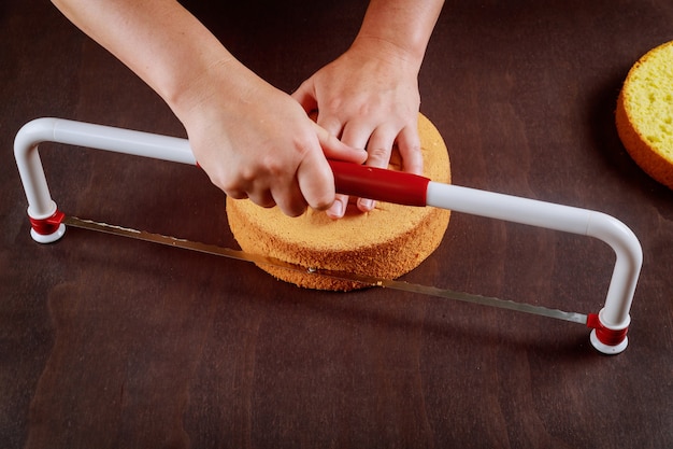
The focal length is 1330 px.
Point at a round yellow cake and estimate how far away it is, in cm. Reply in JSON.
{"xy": [349, 234], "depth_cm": 100.4}
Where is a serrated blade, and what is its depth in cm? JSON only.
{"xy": [320, 272], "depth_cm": 101.3}
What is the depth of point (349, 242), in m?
1.00
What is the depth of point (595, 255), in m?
1.05
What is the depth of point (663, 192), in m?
1.09
